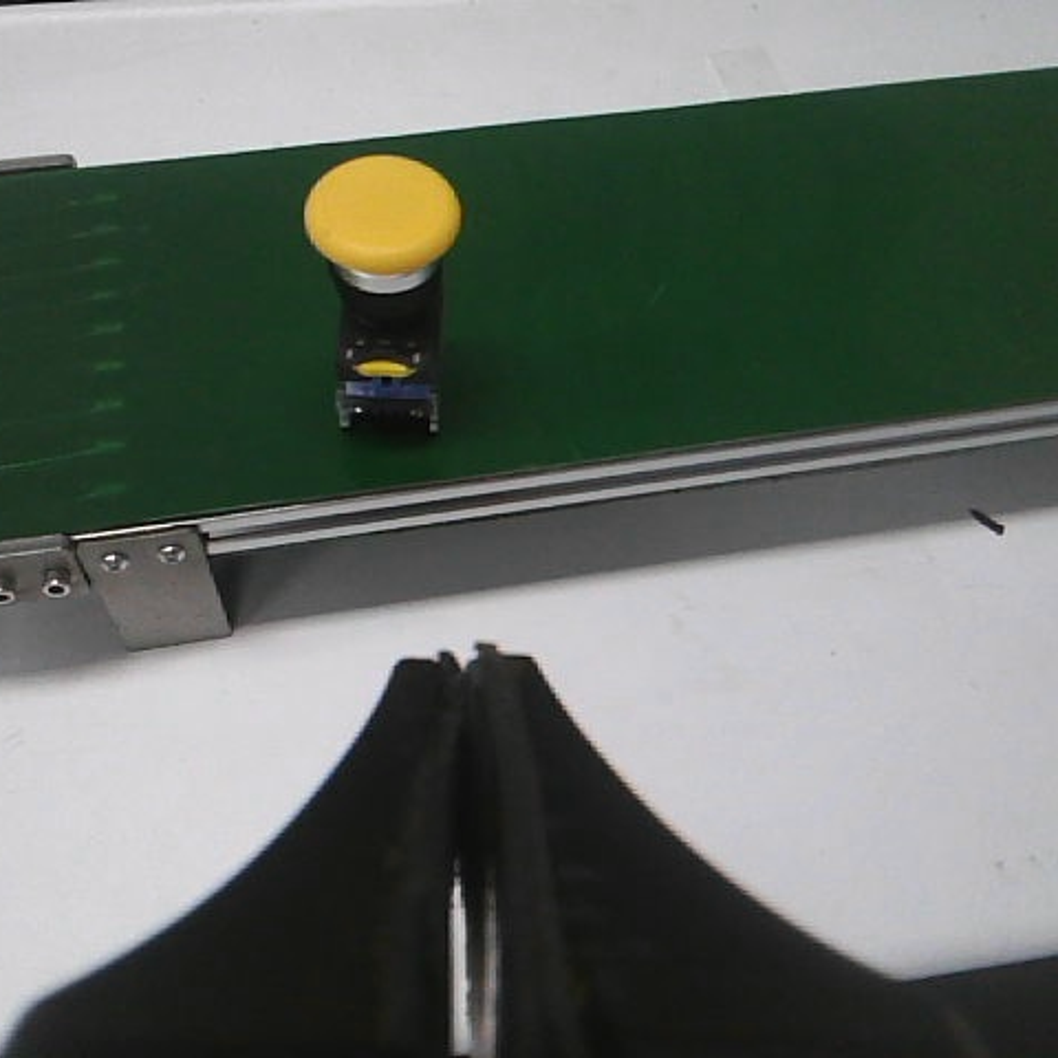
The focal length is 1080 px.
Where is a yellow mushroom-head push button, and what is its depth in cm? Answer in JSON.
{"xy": [380, 214], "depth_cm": 26.1}
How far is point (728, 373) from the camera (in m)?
0.336
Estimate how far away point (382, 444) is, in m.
0.318
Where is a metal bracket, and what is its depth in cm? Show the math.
Position in the image: (148, 574)
Edge pixels: (97, 594), (212, 576)
Apparent size = sqrt((212 - 97)**2 + (594 - 576)**2) = 116 px
True size ~ 3.4 cm
Depth = focal length * true size / apparent size = 1080 * 3.4 / 116 = 31.7 cm
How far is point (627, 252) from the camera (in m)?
0.365
